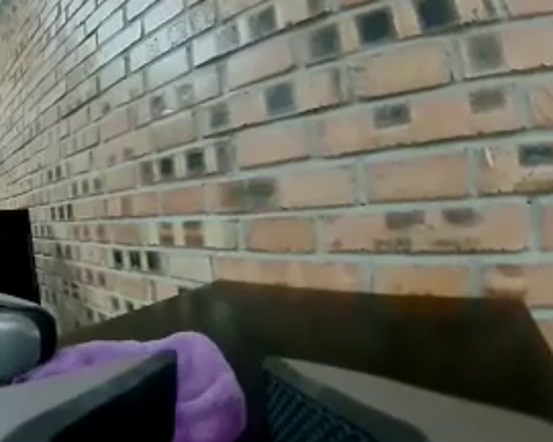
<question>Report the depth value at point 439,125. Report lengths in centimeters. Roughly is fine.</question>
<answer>32cm.</answer>
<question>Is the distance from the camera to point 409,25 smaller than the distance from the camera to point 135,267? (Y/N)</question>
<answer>Y.</answer>
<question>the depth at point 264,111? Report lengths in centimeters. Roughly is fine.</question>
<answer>42cm.</answer>
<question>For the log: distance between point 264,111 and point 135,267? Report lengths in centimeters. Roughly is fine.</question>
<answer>43cm.</answer>
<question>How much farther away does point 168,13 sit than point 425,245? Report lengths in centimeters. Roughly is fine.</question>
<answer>14cm.</answer>
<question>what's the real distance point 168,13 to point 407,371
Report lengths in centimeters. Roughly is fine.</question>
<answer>64cm.</answer>
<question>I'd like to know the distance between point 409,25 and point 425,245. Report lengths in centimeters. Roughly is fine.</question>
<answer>25cm.</answer>
